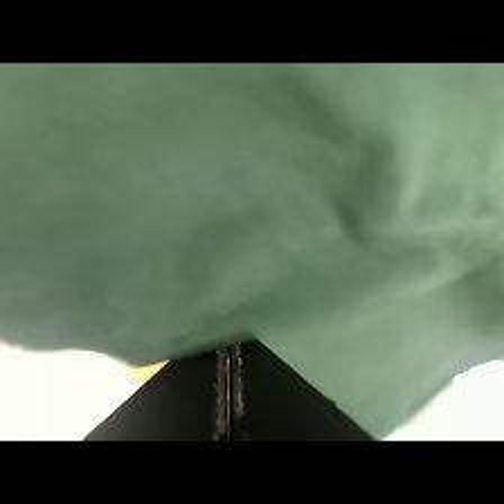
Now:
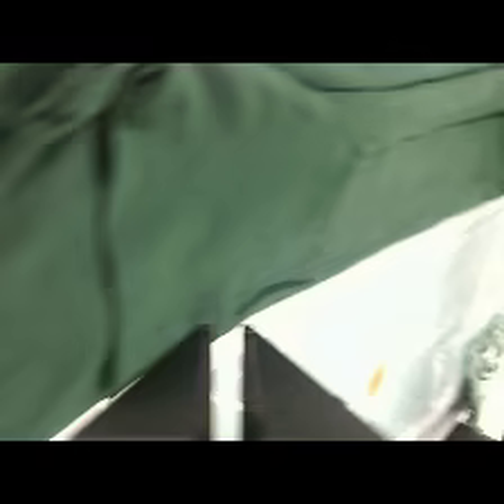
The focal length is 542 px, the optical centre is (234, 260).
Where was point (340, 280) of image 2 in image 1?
out of view
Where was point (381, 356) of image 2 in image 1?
out of view
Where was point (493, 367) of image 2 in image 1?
out of view
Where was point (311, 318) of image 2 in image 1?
out of view
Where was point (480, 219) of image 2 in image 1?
out of view
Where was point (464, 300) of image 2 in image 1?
out of view
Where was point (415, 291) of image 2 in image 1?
out of view
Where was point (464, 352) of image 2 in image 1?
out of view
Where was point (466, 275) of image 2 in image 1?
out of view
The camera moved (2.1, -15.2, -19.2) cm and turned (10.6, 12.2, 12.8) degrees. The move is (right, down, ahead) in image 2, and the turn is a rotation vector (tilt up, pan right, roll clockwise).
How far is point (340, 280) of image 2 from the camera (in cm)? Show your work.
Match in image 1: out of view, so can't triangulate
Depth ≈ 44.3 cm
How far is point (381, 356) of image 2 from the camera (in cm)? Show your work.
Match in image 1: out of view, so can't triangulate
Depth ≈ 55.4 cm
